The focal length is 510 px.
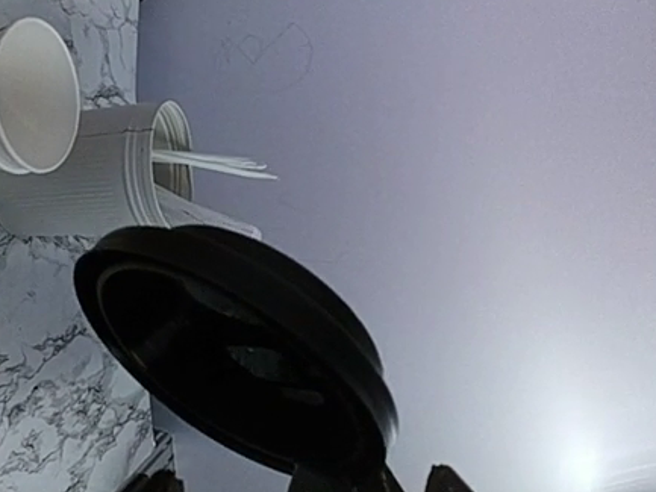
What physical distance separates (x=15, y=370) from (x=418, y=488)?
61.8cm

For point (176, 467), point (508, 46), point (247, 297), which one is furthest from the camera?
point (176, 467)

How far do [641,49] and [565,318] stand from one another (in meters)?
0.458

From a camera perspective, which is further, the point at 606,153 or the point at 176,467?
the point at 176,467

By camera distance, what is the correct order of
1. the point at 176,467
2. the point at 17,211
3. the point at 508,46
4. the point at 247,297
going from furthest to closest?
the point at 176,467 → the point at 508,46 → the point at 17,211 → the point at 247,297

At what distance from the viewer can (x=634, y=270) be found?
0.712 meters

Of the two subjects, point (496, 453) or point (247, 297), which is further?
point (496, 453)

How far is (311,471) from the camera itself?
0.130 meters

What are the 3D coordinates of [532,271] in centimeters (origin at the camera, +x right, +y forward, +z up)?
(30.4, 72.0, -4.0)

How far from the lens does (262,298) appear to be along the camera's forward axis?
0.292 feet

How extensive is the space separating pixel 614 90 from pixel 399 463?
675 mm

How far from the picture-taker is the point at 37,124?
0.245m

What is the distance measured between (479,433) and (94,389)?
0.554 metres

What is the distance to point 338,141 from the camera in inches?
28.45

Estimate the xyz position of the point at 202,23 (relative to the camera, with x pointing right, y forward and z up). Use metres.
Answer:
(-0.192, 0.722, 0.343)

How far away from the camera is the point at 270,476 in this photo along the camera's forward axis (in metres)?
0.751

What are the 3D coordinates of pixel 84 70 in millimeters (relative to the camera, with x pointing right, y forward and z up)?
(-273, 507, 197)

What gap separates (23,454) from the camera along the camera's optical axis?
375 millimetres

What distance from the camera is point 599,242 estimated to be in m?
0.713

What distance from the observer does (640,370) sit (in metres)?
0.718

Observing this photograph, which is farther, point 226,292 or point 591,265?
point 591,265

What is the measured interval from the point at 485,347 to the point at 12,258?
62.7cm

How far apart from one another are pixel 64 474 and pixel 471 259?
592mm
